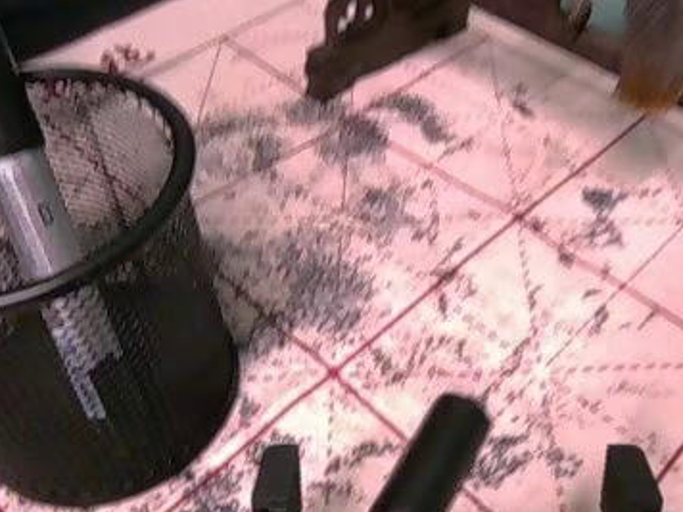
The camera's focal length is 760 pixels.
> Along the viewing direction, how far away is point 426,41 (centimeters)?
Seen from the camera, point 426,41 lies at a depth of 38.5 centimeters.
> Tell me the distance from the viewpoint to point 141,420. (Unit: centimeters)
Relative to the camera, point 141,420 sits at a depth of 21.3 centimeters.
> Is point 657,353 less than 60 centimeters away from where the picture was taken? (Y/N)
Y
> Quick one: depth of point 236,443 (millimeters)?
The camera is separated from point 236,443 by 242 millimeters.
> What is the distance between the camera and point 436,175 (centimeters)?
Point 436,175 appears at a camera distance of 32.2 centimeters.
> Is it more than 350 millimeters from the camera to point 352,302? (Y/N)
N
